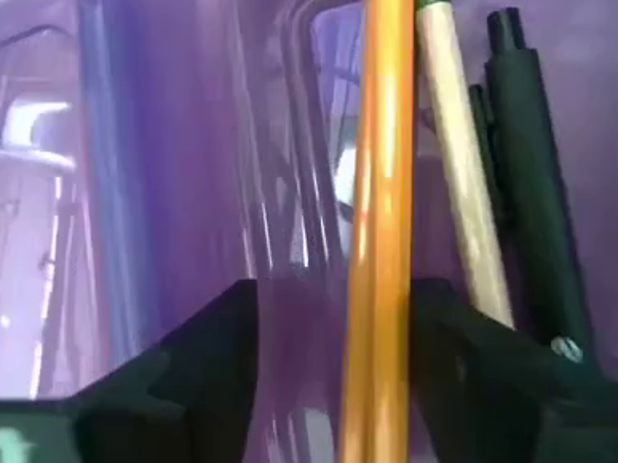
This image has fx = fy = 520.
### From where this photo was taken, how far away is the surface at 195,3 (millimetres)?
117

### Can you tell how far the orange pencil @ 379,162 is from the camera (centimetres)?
9.4

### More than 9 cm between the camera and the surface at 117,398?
no

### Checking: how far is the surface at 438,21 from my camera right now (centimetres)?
9.5

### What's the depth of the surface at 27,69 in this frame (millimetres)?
131

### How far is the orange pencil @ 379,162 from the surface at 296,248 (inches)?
1.1

